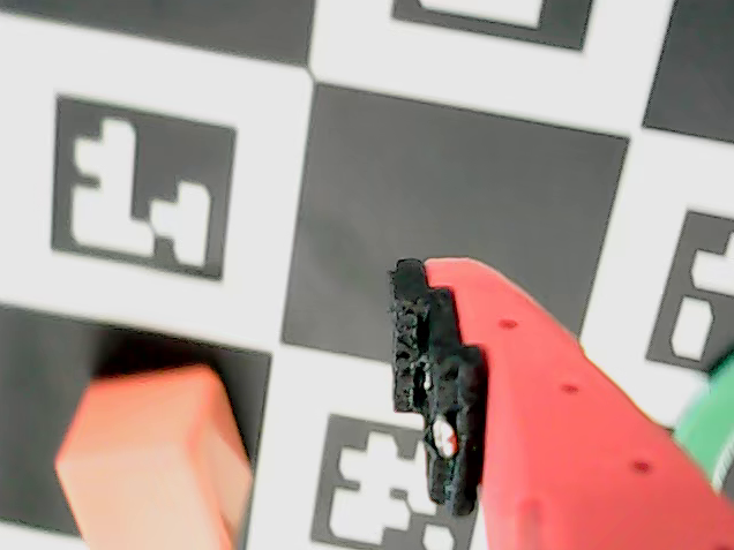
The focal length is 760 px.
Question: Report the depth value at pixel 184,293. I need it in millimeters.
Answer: Pixel 184,293 sits about 216 millimeters away.

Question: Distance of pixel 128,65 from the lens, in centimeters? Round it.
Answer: Its depth is about 19 centimeters.

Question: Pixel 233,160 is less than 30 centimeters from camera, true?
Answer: yep

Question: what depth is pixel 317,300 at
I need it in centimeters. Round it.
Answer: It's roughly 21 centimeters from the lens.

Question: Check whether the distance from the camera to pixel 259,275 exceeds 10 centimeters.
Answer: yep

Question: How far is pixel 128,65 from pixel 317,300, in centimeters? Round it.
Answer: Roughly 8 centimeters in a straight line.

